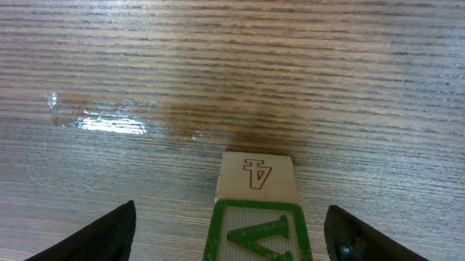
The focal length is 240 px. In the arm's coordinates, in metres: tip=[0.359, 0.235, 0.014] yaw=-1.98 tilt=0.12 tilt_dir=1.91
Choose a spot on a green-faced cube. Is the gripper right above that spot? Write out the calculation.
Green-faced cube: at (258, 235)
Going straight down, the gripper lands at: (234, 175)
Offset right in the image ~ 0.011 m
Offset up in the image ~ 0.016 m, ignoring height (the point only appears below the landing spot because of the viewpoint)
Image right, in the arm's axes = (cos(yaw), sin(yaw)) = (cos(-1.98), sin(-1.98)) = (-0.398, -0.917)
Image up, in the arm's axes = (-sin(yaw), cos(yaw)) = (0.917, -0.398)
Move = offset right * image right + offset up * image up = 0.011 * (-0.398, -0.917) + 0.016 * (0.917, -0.398) = (0.010, -0.016) m
New position = tip + move = (0.359, 0.235) + (0.010, -0.016) = (0.369, 0.219) m
Length of the move = sqrt(0.010**2 + (-0.016)**2) = 0.019 m
Lined up (within 0.02 m)? 0.019 < 0.02, so yes
